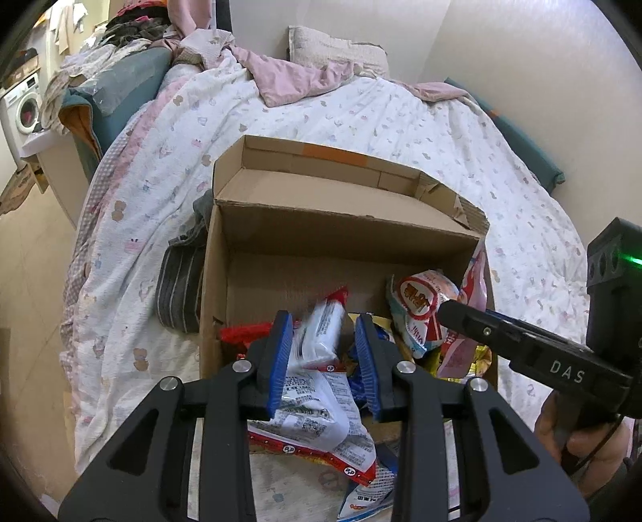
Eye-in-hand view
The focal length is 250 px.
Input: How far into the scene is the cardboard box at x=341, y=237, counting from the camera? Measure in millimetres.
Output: 235 mm
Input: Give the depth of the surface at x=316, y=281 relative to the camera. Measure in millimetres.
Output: 278 mm
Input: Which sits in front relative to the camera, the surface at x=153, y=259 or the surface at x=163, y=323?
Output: the surface at x=163, y=323
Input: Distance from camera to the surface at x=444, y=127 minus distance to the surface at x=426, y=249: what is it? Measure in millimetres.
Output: 531 mm
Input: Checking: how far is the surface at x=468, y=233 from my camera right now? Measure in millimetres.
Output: 240 mm
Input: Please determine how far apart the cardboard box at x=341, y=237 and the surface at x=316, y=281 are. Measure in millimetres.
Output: 68 mm
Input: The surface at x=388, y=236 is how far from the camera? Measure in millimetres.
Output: 235 mm
